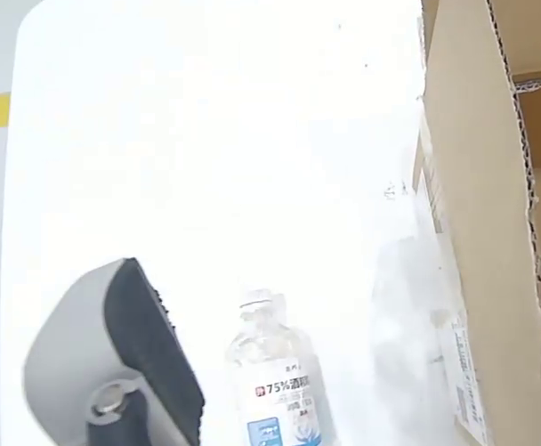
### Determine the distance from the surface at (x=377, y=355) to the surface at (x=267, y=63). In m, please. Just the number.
0.328

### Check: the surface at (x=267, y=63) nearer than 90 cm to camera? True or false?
True.

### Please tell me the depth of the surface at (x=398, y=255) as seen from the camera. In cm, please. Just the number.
39.8

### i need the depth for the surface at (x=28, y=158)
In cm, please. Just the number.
52.6

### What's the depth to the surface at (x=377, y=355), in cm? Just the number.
37.8

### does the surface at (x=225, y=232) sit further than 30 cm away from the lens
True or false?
True.

